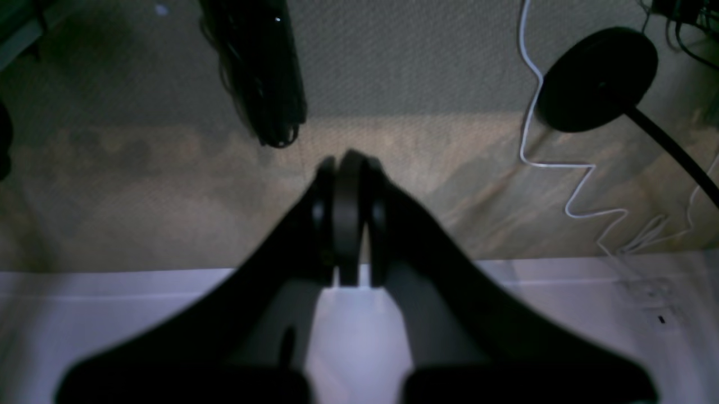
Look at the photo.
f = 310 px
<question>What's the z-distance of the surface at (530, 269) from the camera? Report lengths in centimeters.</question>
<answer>The surface at (530, 269) sits about 57.1 centimeters away.</answer>
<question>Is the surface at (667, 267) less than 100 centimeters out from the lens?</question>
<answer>yes</answer>
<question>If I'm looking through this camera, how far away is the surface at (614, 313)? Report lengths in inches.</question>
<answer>Roughly 21.3 inches.</answer>
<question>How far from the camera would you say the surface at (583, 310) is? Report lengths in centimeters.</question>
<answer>Its depth is about 54.3 centimeters.</answer>
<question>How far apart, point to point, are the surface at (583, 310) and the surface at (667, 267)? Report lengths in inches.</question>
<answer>Straight line: 8.4 inches.</answer>
